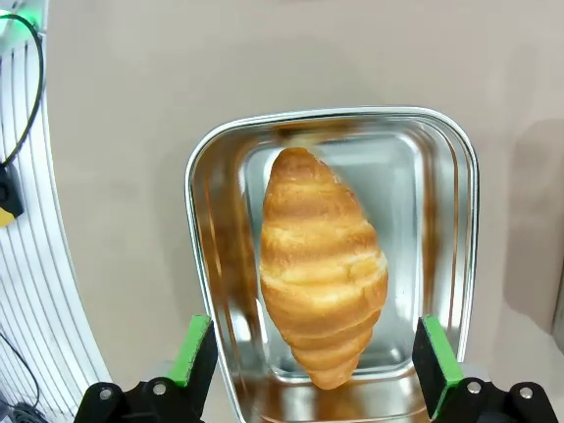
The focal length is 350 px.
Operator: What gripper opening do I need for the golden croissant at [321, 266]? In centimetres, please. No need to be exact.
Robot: Approximately 7 cm.
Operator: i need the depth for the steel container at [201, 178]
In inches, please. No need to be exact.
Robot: Roughly 6 in.
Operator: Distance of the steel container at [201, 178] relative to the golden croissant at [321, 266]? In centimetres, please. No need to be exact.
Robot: I'd say 7 cm.
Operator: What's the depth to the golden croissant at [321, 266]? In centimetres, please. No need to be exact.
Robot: I'd estimate 17 cm.
